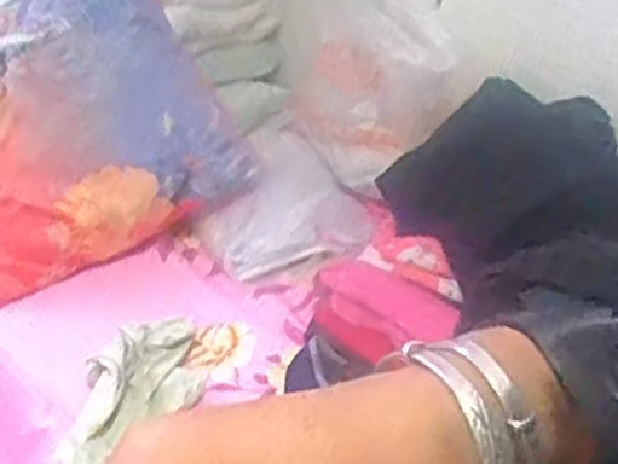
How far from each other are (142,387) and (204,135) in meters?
0.37

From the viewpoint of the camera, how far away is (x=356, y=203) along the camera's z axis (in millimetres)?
1328

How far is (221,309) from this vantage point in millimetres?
1168

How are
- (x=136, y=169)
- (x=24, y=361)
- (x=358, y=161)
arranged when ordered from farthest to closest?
(x=358, y=161) > (x=136, y=169) > (x=24, y=361)

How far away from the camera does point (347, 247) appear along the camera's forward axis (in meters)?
1.28

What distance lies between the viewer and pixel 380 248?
1.19 meters

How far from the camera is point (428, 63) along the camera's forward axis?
3.999 ft

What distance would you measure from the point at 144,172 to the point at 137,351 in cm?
26.6

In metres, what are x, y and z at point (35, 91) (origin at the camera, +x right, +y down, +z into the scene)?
(-0.356, -0.183, 1.171)

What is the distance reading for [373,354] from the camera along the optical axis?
41.12 inches

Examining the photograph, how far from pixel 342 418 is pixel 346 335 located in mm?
852

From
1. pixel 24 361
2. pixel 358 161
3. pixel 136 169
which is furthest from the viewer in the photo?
pixel 358 161

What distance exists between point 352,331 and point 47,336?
1.225 ft

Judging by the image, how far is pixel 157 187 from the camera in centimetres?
119.5

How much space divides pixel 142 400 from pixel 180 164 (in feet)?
1.13

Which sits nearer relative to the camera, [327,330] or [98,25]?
[327,330]

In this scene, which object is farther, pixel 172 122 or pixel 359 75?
pixel 359 75

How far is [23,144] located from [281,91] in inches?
19.14

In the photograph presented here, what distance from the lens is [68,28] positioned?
3.901 ft

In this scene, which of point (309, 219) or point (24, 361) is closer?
point (24, 361)

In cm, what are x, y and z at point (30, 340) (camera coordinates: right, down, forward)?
(-33.8, 13.2, 108.7)

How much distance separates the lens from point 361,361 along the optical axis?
104.6 cm

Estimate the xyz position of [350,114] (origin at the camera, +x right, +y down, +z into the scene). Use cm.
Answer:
(6.0, -17.3, 133.9)
